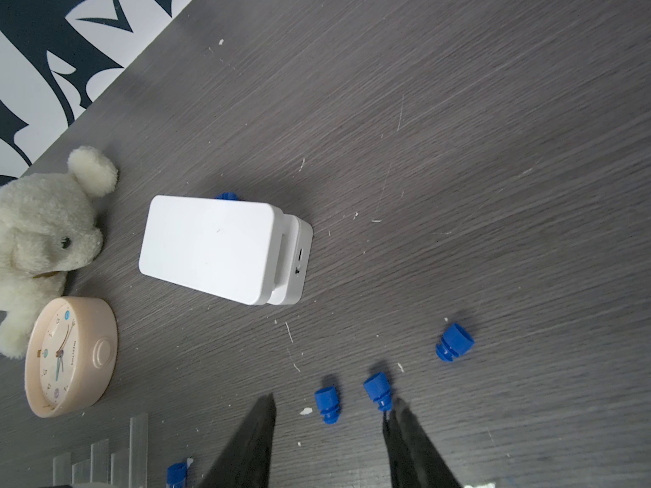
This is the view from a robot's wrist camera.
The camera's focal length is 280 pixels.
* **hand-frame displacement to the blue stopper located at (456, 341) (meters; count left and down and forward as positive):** [-0.07, +0.04, +0.07]
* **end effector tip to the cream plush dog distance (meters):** 0.40
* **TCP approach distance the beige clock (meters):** 0.18
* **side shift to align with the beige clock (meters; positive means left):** +0.30
